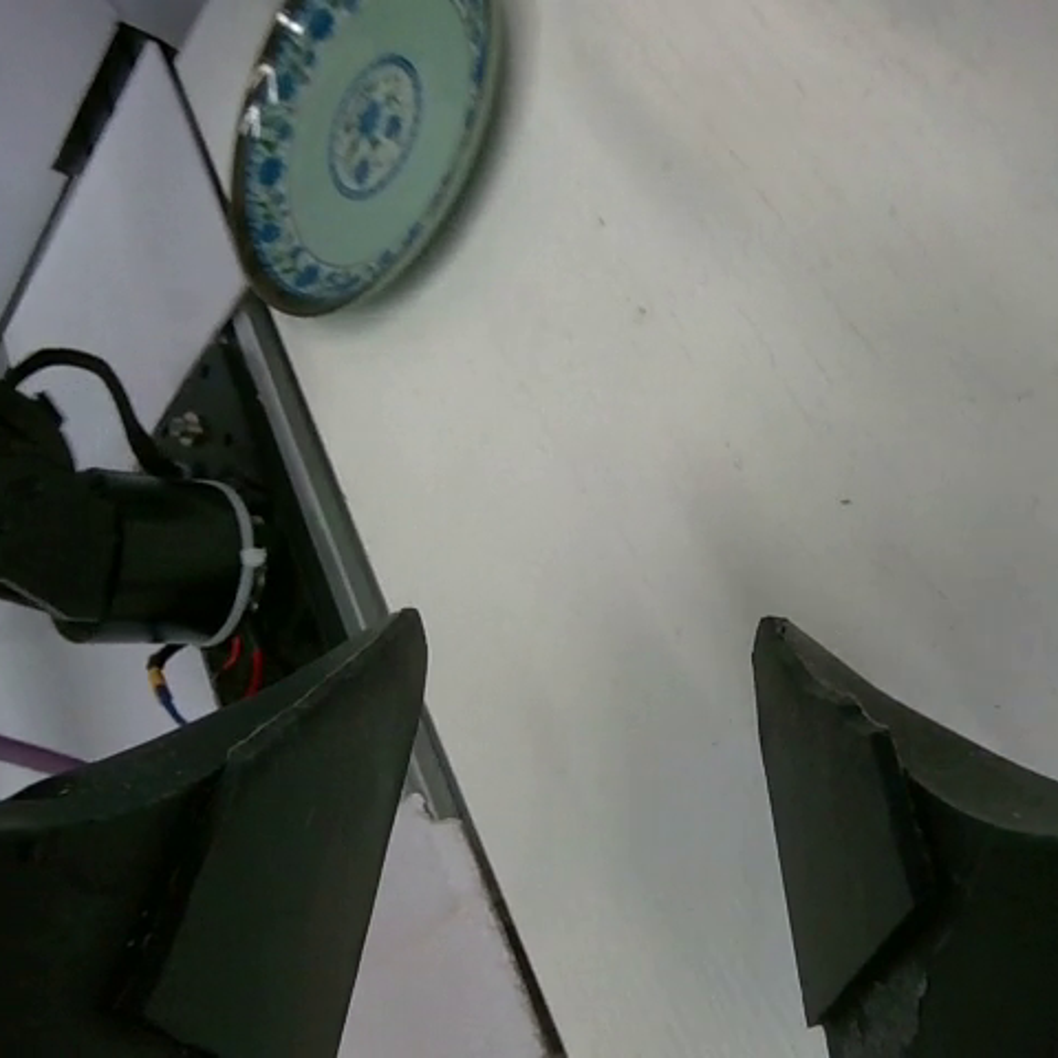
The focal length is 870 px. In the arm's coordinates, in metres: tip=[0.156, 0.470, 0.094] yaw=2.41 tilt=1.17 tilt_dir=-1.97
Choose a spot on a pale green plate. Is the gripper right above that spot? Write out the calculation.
Pale green plate: at (369, 137)
Spot straight below the gripper: (780, 653)
Offset right in the image ≈ -0.157 m
Offset up in the image ≈ 0.192 m
Image right, in the arm's axes = (cos(yaw), sin(yaw)) = (cos(2.41), sin(2.41)) = (-0.744, 0.668)
Image up, in the arm's axes = (-sin(yaw), cos(yaw)) = (-0.668, -0.744)
Move = offset right × image right + offset up × image up = -0.157 × (-0.744, 0.668) + 0.192 × (-0.668, -0.744) = (-0.011, -0.248) m
Target = tip + move = (0.156, 0.470) + (-0.011, -0.248) = (0.145, 0.222) m
Distance to move = √((-0.011)² + (-0.248)²) = 0.248 m
Lined up (within 0.02 m)? 0.248 ≥ 0.02, so no
